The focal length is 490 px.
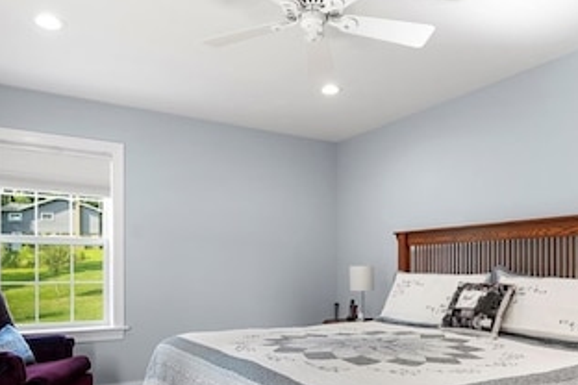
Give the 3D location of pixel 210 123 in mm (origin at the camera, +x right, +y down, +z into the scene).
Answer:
(-723, -605, 4661)

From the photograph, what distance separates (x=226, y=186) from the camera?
465 centimetres

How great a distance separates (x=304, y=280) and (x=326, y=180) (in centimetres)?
112

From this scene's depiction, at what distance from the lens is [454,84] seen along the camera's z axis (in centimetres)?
381

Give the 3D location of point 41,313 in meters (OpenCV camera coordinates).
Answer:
(-1.99, 0.99, 3.83)

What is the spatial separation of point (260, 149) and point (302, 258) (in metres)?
1.18

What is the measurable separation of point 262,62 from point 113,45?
92 centimetres

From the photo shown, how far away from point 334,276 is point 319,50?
2.71m

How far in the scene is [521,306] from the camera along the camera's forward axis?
9.07 feet

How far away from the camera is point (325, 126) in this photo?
16.0 ft

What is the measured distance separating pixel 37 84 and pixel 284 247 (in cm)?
252

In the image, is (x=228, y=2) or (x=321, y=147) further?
(x=321, y=147)

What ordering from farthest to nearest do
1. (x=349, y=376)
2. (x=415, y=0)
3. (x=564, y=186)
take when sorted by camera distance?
(x=564, y=186) → (x=415, y=0) → (x=349, y=376)

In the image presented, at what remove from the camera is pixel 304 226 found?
5083 millimetres

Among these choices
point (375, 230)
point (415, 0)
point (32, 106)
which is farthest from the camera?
point (375, 230)

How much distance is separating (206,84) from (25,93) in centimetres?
142

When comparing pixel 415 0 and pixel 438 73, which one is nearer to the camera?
pixel 415 0

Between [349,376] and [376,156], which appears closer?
[349,376]

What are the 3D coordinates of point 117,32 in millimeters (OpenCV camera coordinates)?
(-994, -902, 3026)

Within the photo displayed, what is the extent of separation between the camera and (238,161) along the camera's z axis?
15.6 feet

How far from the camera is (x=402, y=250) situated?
13.8ft

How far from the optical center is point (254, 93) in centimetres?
397

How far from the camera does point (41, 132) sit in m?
3.92
